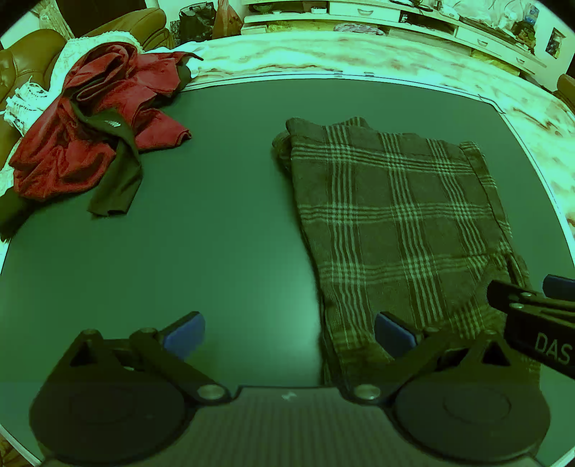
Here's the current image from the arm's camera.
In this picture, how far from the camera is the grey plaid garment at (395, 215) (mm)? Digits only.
215
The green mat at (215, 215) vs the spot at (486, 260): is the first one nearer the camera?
No.
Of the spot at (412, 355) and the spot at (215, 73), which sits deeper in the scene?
spot at (215, 73)
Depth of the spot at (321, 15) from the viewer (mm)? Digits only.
1271
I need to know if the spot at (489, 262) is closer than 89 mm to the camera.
No.
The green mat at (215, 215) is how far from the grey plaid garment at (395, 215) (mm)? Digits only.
161
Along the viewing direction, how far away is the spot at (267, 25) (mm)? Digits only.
1387
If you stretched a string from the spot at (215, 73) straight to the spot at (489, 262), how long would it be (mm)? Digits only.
500
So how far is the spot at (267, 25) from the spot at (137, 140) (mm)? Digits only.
1767
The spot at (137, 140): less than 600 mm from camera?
Yes.
